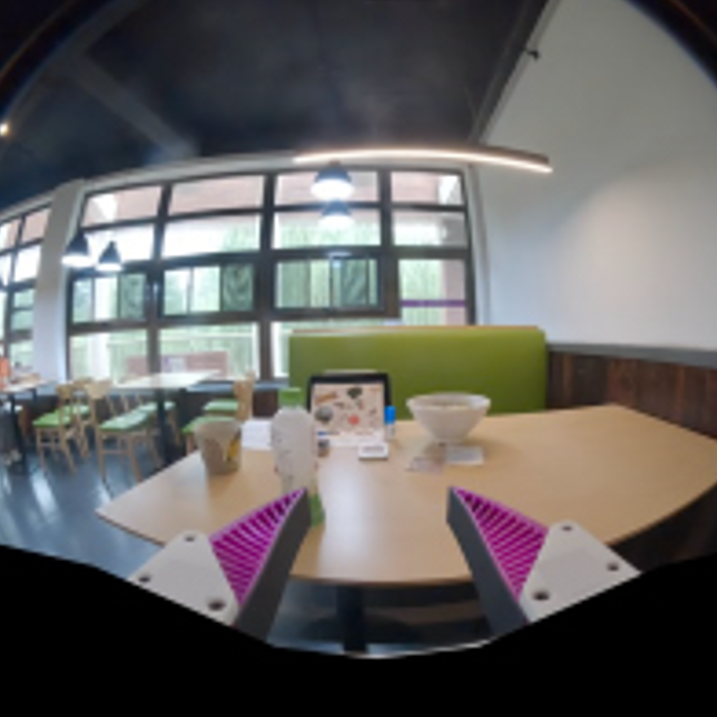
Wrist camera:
Along the viewing direction, how far away is the white bowl seen at 448,418? A rough figure will do.
=> roughly 0.7 metres
What is the depth separation between the smaller pale container seen at 294,437 and the bench seen at 418,360, the farther of the two? A rough figure will do.
=> roughly 1.1 metres
Guess how far the point at 203,246 is from the lens. A rough figure will do.
=> roughly 3.2 metres
Which one is deeper in the image, the point at 232,481 or the point at 217,166?
=> the point at 217,166
